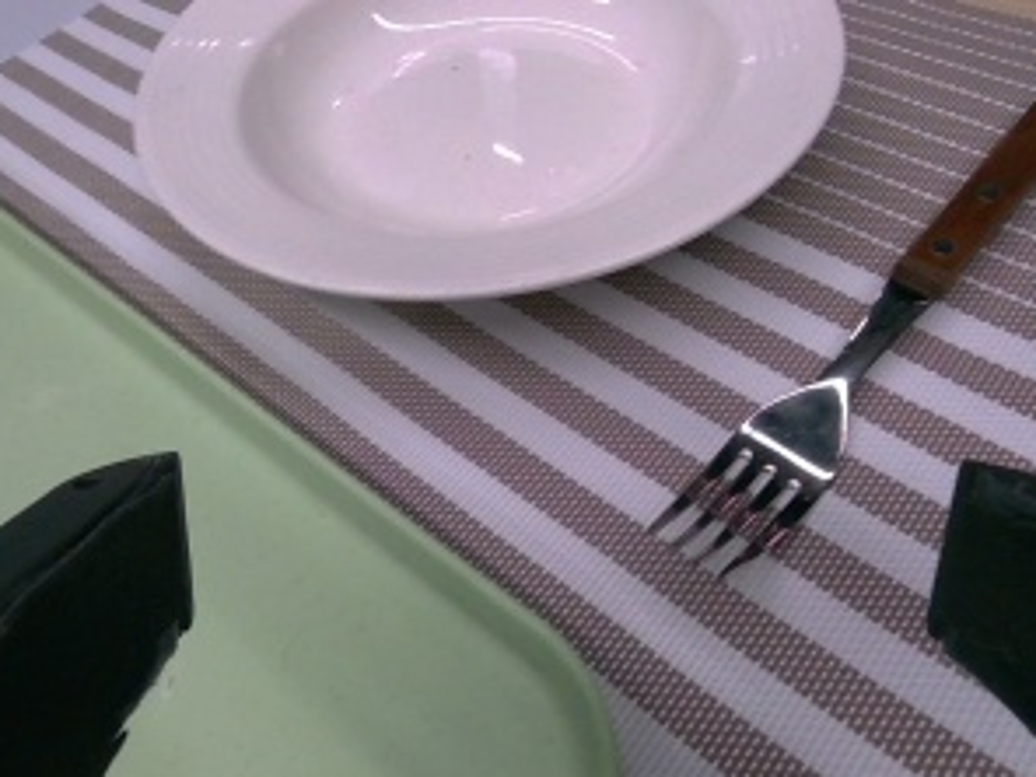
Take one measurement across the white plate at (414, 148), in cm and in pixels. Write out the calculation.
Actual size ~ 18.2 cm
Edge pixels: (138, 150), (803, 150)
Size in the image = 803 - 138 = 665 px
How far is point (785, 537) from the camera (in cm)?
17.2
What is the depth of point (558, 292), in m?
0.22
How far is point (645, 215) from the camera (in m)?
0.19
